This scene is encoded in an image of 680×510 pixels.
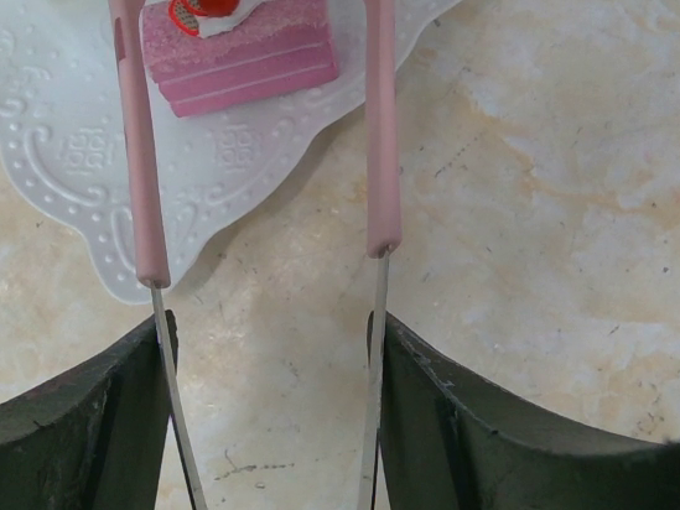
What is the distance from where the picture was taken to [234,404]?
210 millimetres

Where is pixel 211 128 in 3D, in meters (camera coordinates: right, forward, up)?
(-0.052, 0.210, 0.051)

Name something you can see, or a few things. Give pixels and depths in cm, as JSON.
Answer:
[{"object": "pink cake slice", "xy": [239, 41], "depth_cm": 17.4}, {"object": "desk", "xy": [567, 258], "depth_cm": 21.0}, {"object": "white tiered stand", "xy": [10, 84], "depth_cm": 20.5}]

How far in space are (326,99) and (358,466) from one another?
0.458 ft

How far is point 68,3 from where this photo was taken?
0.214 m

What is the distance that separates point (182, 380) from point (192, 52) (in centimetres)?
12.5

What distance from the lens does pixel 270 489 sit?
208mm

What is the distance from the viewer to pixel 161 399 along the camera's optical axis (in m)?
0.123

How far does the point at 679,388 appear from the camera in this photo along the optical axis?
207mm

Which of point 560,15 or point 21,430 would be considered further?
point 560,15

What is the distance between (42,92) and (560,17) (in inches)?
8.22

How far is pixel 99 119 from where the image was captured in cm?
21.0

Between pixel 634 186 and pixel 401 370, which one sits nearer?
pixel 401 370

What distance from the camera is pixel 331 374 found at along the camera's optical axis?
0.688 feet

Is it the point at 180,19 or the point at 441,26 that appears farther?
the point at 441,26

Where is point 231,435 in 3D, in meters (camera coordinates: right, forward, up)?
(-0.043, 0.210, -0.071)

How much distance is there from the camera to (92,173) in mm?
204

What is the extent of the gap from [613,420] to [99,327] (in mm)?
202
